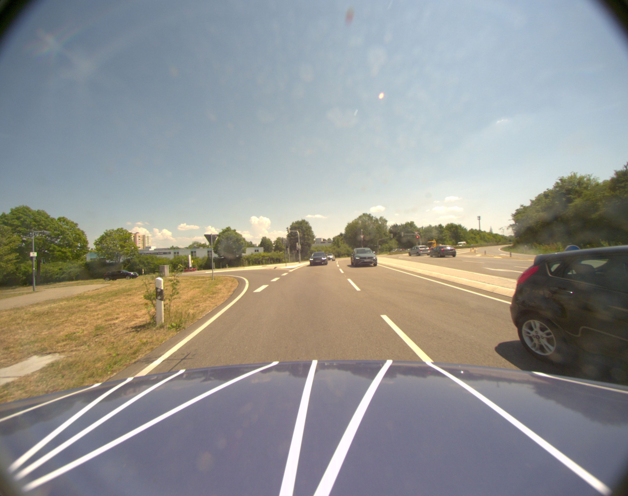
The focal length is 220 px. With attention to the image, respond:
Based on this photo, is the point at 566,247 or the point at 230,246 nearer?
the point at 566,247

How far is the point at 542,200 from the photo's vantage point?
38.6 metres

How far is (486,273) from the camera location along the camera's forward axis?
12.1 ft

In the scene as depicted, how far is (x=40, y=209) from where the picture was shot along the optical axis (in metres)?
38.4

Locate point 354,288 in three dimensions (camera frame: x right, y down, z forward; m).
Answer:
(1.57, 1.54, 8.84)

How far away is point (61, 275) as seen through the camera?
50.7 metres

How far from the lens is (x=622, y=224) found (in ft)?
71.6

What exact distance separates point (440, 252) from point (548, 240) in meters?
23.9

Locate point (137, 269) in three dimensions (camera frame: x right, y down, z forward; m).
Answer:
(-44.58, 4.85, 55.26)

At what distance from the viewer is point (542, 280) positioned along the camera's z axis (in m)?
2.95

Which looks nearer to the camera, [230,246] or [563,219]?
[563,219]

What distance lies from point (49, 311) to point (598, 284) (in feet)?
42.5

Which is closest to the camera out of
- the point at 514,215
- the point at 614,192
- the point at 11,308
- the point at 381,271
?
the point at 11,308

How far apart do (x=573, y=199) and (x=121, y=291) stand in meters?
49.1

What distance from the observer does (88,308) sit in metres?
7.39

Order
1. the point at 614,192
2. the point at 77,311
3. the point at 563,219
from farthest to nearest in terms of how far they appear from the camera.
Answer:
the point at 563,219, the point at 614,192, the point at 77,311

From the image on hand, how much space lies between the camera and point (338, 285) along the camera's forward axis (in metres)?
9.90

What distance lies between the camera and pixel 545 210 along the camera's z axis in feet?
122

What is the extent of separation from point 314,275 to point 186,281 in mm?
9644

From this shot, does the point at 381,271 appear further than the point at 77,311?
Yes

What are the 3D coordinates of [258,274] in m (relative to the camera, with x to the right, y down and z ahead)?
(-4.56, 1.92, 17.68)

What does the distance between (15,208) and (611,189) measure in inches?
3224

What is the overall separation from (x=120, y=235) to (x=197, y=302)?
209 ft
